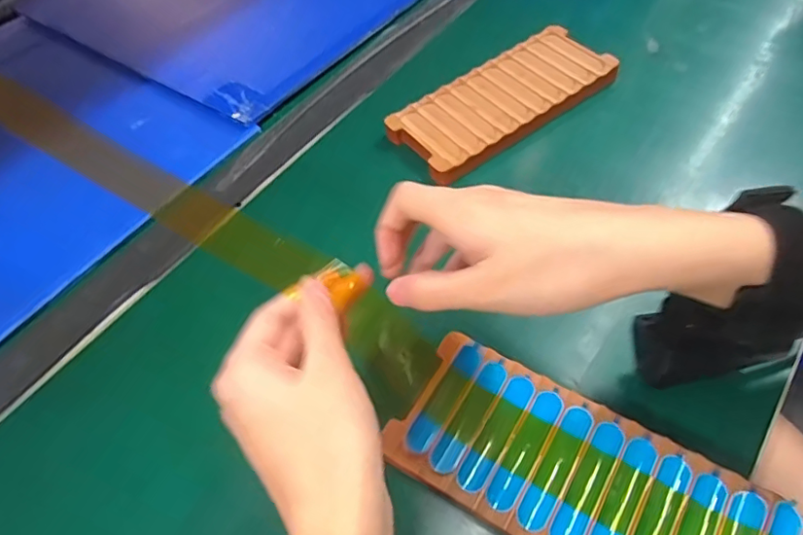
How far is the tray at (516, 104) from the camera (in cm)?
43.0
